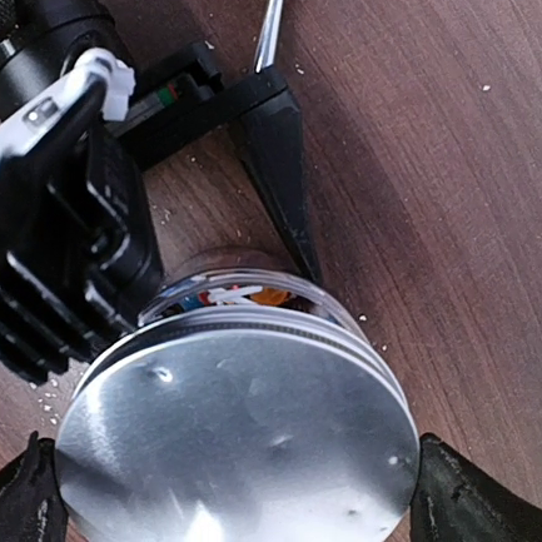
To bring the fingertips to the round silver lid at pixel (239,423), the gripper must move 0 millimetres to the right, 23 millimetres up and 6 millimetres back.
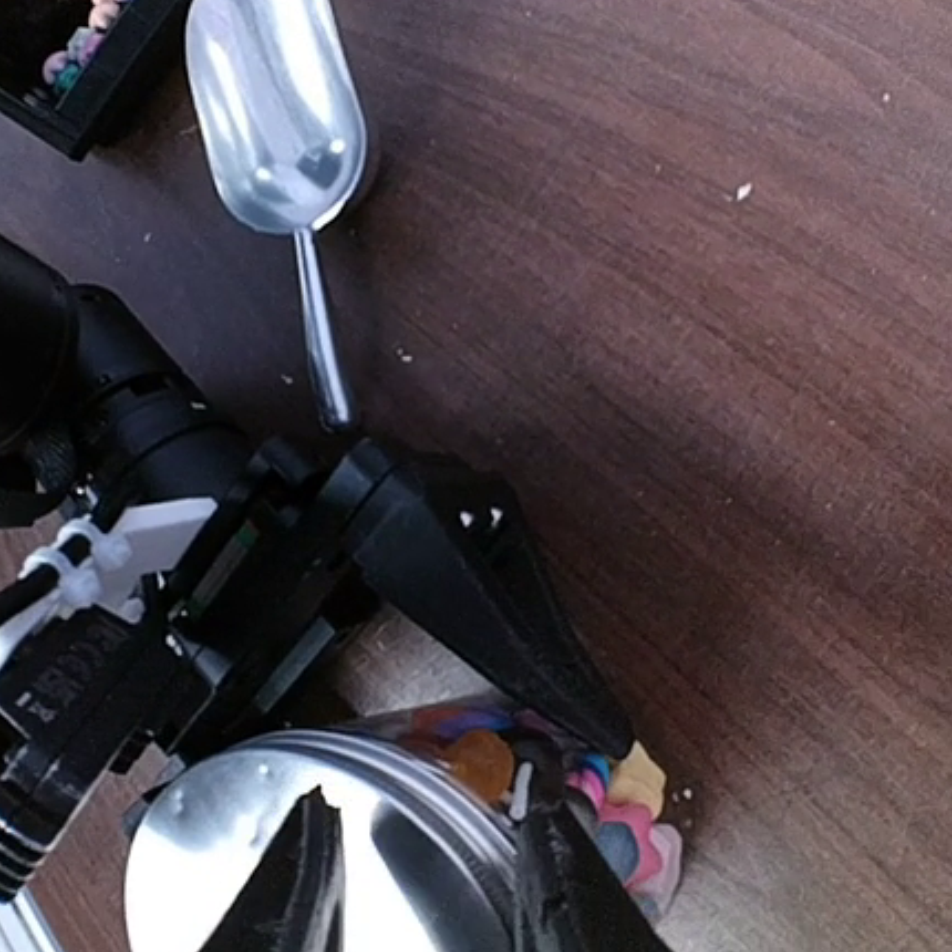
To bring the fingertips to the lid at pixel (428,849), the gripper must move 0 millimetres to the right, 7 millimetres down and 1 millimetre forward.
